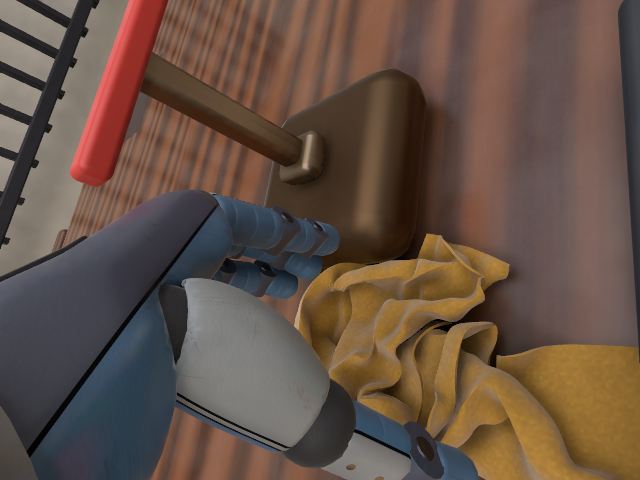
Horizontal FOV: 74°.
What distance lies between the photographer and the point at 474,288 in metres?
0.199

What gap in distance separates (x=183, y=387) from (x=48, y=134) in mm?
2461

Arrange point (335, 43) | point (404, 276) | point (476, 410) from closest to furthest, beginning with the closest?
point (476, 410) → point (404, 276) → point (335, 43)

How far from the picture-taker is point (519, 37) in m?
0.233

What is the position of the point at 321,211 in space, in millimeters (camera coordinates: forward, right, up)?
(244, 1, 16)

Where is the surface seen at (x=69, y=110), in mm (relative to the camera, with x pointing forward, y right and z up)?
(2165, -1271, 657)

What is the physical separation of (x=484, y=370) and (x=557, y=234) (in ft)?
0.225

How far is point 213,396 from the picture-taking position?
77 mm

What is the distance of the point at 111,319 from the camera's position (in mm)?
65

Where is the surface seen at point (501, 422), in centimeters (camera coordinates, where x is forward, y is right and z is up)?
(16.5, 7.0, -7.1)

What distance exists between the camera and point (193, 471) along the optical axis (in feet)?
1.102

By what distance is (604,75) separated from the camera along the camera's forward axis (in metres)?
0.192

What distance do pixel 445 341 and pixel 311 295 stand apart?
8.2 centimetres

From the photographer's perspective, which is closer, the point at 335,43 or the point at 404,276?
the point at 404,276

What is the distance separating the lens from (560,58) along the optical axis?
21.1cm

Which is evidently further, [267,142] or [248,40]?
[248,40]

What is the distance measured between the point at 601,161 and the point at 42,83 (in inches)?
91.46

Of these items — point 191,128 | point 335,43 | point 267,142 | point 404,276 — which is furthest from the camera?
point 191,128

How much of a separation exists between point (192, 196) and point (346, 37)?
0.305 meters

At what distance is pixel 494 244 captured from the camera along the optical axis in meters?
0.207

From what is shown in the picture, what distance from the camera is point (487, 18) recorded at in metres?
0.254

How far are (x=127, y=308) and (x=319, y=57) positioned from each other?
366mm

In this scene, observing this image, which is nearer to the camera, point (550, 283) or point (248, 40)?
point (550, 283)
